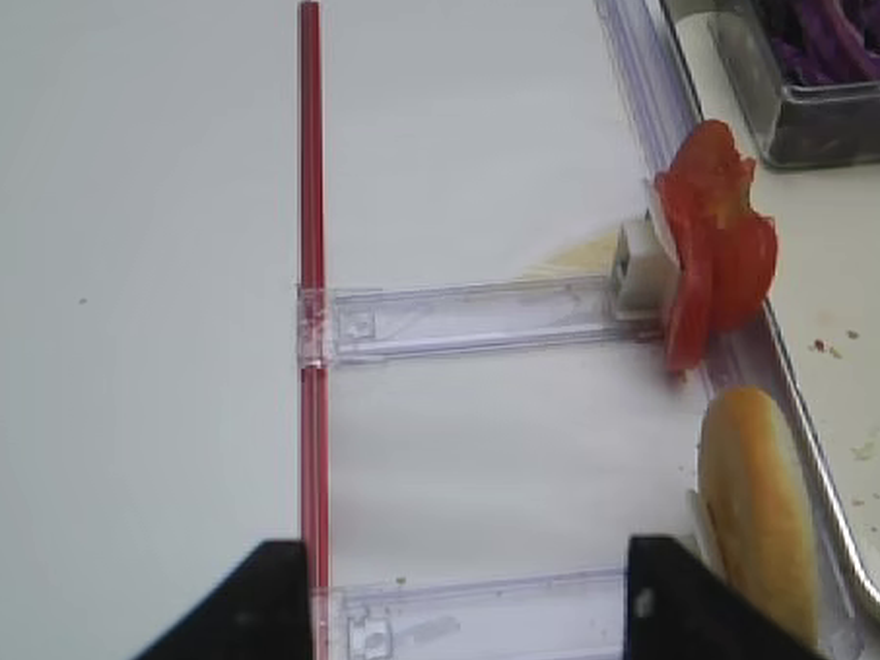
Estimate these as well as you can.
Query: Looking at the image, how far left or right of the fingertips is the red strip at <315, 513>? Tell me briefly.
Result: 0.055 m to the left, approximately.
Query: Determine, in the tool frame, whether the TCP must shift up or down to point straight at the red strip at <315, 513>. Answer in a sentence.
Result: Move down.
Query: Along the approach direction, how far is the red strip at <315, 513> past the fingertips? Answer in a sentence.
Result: That'd be 0.215 m.
